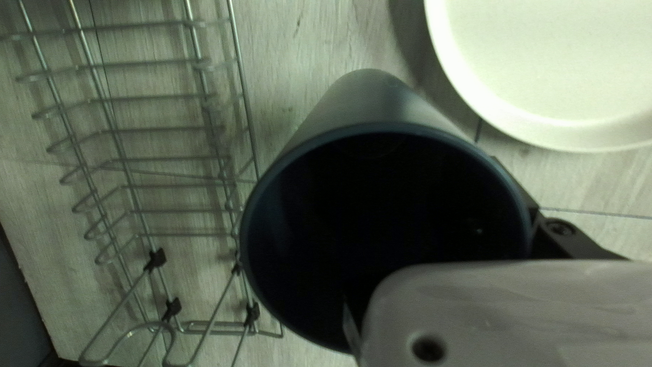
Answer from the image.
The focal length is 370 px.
Input: I'd like to know the distance between point (463, 116) and point (512, 93). In inches, please.
Output: 1.5 inches
Input: Camera-to-point (266, 293) range? In inches, please.
Output: 4.8 inches
Input: Is point (369, 326) nearer than 1 inch to the camera or not?
Output: no
Input: Distance of point (463, 116) from the lens? In inches, please.
Output: 11.3 inches
Input: Please determine how far apart point (266, 293) and point (369, 326) are. In inches, please.
Output: 2.1 inches
Input: does the camera sit more than 9 inches from point (41, 196)
Output: yes
Input: What's the distance from my viewpoint to point (154, 55)? In inches, please.
Output: 11.4 inches
